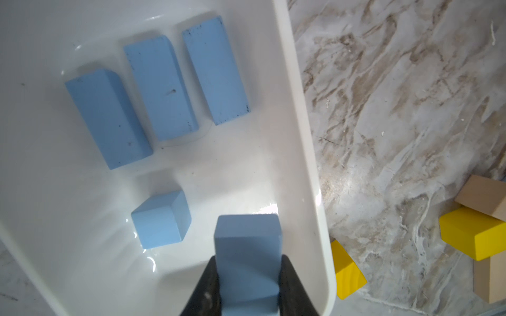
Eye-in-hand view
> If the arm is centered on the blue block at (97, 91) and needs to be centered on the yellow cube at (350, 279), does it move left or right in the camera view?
right
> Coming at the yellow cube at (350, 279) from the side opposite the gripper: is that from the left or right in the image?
right
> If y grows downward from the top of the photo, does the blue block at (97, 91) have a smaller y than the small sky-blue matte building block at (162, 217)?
yes
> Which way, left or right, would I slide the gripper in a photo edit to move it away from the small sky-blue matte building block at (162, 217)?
right
